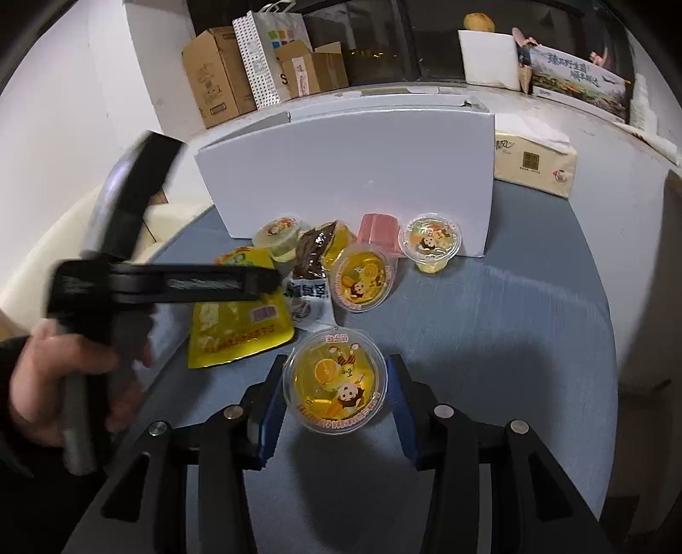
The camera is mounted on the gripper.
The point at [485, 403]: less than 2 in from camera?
No.
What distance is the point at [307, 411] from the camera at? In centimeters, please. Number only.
10.5
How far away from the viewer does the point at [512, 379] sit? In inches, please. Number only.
4.9
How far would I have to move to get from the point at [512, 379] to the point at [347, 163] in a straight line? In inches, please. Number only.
7.3
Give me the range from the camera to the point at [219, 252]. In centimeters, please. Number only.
29.0
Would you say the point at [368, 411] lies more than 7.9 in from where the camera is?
No.
